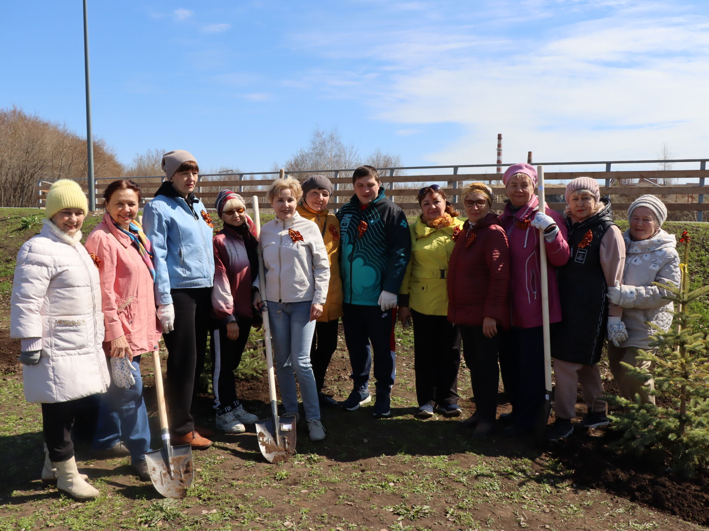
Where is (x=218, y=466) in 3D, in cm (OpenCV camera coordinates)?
(-102, 151, 399)

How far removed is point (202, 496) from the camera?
354 centimetres

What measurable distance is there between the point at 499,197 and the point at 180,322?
1674 centimetres

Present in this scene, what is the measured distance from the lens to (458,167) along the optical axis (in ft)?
51.6

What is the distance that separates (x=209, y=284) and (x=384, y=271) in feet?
5.10

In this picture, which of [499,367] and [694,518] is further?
[499,367]

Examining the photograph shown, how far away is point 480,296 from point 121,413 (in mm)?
2839

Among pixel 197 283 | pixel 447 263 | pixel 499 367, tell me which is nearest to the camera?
pixel 197 283

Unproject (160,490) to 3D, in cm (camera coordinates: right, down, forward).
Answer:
(-128, 149, 351)

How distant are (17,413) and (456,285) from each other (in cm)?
415

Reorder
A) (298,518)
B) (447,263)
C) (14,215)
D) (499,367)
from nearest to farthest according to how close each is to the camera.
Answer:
(298,518)
(447,263)
(499,367)
(14,215)

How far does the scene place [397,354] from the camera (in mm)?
6953

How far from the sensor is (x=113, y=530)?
313 centimetres

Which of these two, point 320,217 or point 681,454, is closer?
point 681,454

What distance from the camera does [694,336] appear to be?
377cm

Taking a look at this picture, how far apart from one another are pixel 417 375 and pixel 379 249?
1.28 meters

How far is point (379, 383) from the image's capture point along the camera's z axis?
5.00 m

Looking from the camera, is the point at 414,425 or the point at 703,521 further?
the point at 414,425

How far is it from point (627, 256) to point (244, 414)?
3501mm

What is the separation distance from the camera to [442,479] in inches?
148

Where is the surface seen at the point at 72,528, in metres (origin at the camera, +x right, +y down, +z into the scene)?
(-1.67, 1.56, 3.16)

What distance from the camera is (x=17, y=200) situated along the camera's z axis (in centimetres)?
3209

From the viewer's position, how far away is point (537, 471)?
388cm
